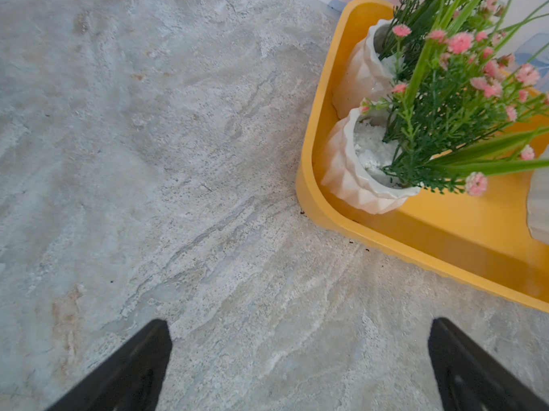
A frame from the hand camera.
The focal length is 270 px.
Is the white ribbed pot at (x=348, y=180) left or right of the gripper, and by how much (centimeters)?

3.8 cm right

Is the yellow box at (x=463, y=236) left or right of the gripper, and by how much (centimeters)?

19.2 cm right

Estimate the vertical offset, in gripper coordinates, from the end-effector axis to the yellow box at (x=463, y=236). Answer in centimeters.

11.5 cm down

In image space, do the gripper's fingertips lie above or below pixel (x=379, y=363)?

above

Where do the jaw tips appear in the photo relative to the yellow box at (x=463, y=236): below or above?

below

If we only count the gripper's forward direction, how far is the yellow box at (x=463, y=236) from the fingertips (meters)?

approximately 0.191 m

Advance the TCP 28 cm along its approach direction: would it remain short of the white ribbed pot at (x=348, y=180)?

no

